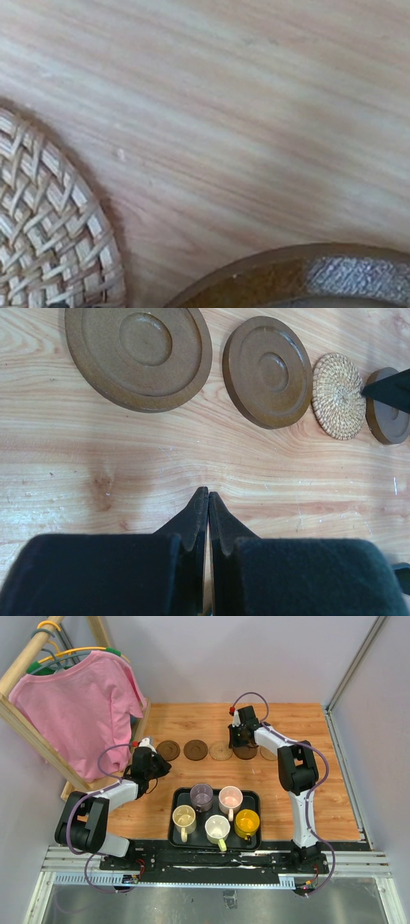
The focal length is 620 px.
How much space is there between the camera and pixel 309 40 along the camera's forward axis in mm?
141

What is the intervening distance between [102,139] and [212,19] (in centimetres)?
3.6

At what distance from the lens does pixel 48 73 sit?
0.481 ft

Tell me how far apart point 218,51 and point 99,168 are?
0.038 m

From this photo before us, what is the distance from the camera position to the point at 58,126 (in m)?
0.147

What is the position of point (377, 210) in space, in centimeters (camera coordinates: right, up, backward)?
(3.7, -1.3, -14.3)

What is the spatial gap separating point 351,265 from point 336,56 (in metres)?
0.045

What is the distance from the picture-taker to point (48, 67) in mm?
147

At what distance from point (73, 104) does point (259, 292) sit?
6.1 centimetres

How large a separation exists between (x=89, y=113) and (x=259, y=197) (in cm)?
4.4

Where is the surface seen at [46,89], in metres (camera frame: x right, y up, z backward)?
(-0.038, 0.015, -0.147)

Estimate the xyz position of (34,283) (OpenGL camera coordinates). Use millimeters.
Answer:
(-42, -32, -146)

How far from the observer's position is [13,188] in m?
0.144

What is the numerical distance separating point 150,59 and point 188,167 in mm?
26

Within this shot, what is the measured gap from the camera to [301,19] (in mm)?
141

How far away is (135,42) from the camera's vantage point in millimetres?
144

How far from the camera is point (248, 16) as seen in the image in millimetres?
142

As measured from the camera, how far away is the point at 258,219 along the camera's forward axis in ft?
0.476
